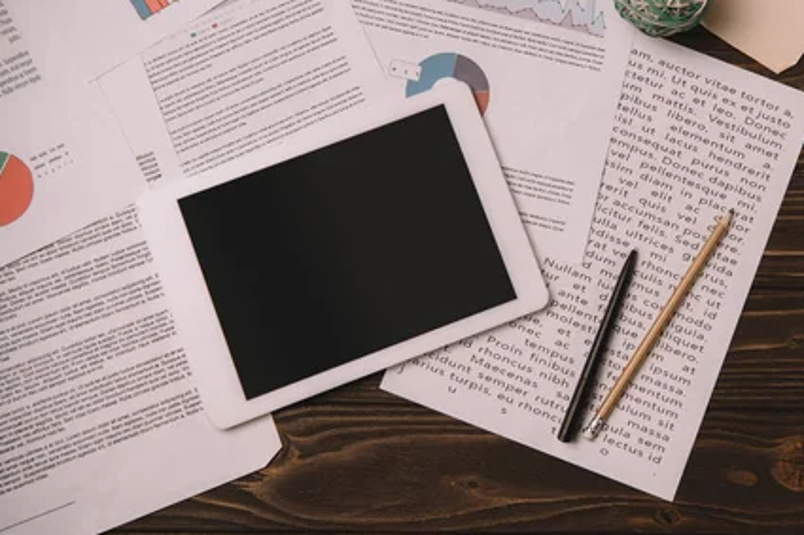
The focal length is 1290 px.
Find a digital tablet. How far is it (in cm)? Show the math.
Position in the image: (341, 254)
Opposite edges: (174, 318), (507, 193)
Size in the image = sqrt((507 - 174)^2 + (318 - 193)^2) = 356 px
Real size ≈ 24.2 cm
Depth = focal length * real size / size in the image = 1290 * 24.2 / 356 = 87.7 cm
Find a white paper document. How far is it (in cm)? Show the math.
Position in the image: (666, 222)
Opposite edges: (538, 448), (757, 78)
Size in the image = sqrt((757 - 538)^2 + (448 - 78)^2) = 430 px
Real size ≈ 29.7 cm
Depth = focal length * real size / size in the image = 1290 * 29.7 / 430 = 89.1 cm
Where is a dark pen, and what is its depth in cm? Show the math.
Position in the image: (596, 352)
Opposite edges: (562, 441), (634, 252)
Size in the image = sqrt((634 - 562)^2 + (441 - 252)^2) = 202 px
Real size ≈ 13.7 cm
Depth = focal length * real size / size in the image = 1290 * 13.7 / 202 = 87.5 cm
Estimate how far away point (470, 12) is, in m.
0.895
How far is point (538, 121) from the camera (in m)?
0.889
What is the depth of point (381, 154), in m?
0.879
